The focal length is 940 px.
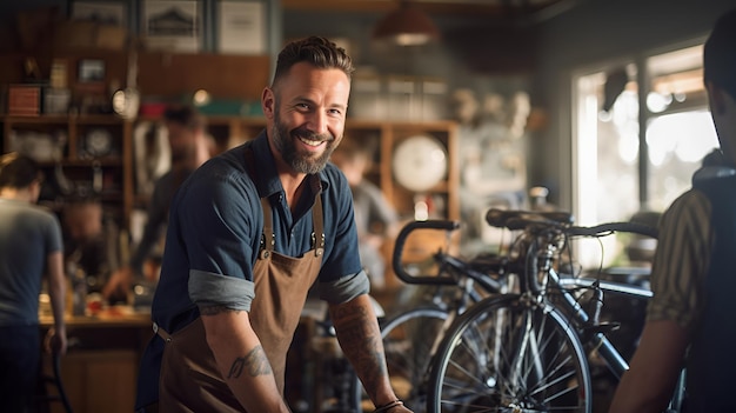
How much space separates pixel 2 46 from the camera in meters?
7.93

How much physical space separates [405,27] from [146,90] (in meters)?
2.42

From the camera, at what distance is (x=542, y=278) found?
324 centimetres

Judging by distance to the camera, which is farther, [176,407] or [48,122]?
[48,122]

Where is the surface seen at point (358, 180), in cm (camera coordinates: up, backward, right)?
(20, -743, -8)

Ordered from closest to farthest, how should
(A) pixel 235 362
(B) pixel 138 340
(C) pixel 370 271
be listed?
1. (A) pixel 235 362
2. (B) pixel 138 340
3. (C) pixel 370 271

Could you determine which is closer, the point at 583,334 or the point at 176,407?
the point at 176,407

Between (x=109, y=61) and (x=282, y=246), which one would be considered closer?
(x=282, y=246)

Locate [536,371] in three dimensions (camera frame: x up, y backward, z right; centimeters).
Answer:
(-62, -351, 63)

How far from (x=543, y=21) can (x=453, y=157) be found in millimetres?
1795

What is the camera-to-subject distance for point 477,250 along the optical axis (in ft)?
30.7

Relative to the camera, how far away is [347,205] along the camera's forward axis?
2.63m

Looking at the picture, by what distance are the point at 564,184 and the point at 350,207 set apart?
6.92 m

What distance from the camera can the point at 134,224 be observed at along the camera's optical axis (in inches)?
311

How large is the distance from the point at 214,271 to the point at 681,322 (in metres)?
1.02

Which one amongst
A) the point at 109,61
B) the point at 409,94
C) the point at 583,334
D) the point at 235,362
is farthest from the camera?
the point at 409,94

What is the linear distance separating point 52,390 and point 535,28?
21.4ft

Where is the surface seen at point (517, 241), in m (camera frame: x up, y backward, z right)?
(-0.13, -3.38, 0.54)

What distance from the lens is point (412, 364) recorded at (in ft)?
15.6

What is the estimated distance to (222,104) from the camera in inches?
320

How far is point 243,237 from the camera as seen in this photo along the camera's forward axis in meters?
2.25

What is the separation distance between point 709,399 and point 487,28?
8.33 m

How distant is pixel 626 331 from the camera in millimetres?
4102
